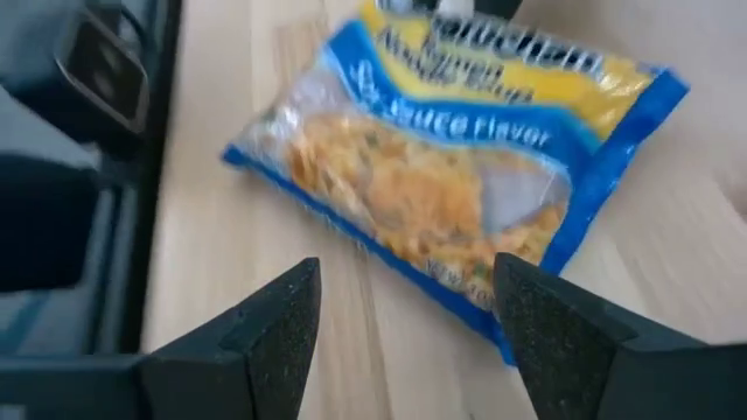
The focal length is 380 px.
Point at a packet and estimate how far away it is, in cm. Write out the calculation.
Location: (455, 132)
Opposite edges: (334, 35), (591, 218)
Size in pixels = sqrt((591 - 334)^2 + (218 - 35)^2) = 315 px
Actual size: about 13.1 cm
Depth = focal length * actual size / size in pixels = 380 * 13.1 / 315 = 15.8 cm
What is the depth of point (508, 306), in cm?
9.7
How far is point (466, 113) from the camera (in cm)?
14.9
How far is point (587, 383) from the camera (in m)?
0.068
